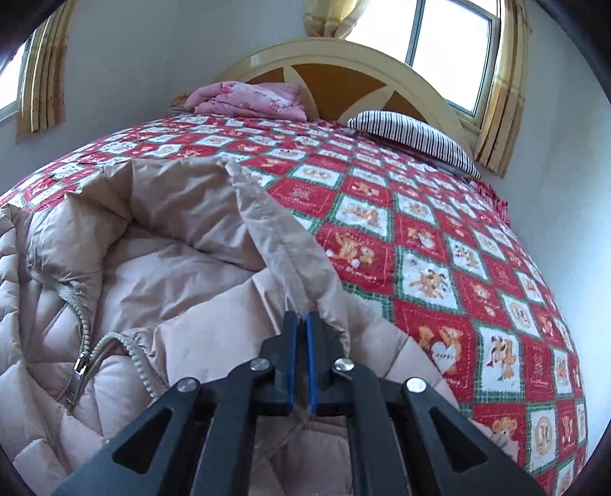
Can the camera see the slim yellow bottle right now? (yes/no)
no
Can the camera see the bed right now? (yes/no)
yes
